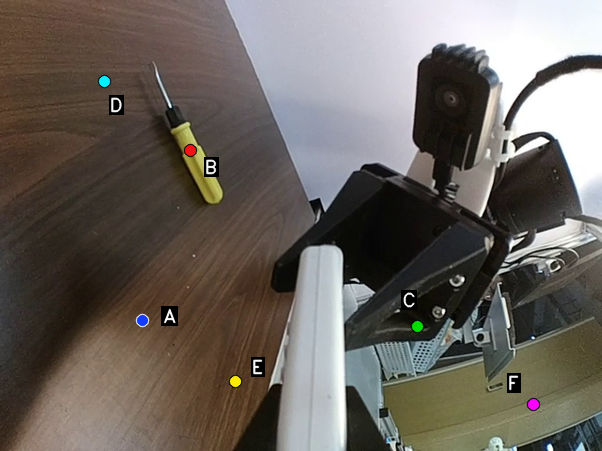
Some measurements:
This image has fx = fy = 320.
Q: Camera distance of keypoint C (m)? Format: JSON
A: {"answer_m": 0.151}
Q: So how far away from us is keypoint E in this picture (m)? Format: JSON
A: {"answer_m": 0.248}
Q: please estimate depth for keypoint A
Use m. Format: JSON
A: {"answer_m": 0.177}
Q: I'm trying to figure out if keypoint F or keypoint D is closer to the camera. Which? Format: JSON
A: {"answer": "keypoint D"}
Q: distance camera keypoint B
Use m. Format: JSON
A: {"answer_m": 0.265}
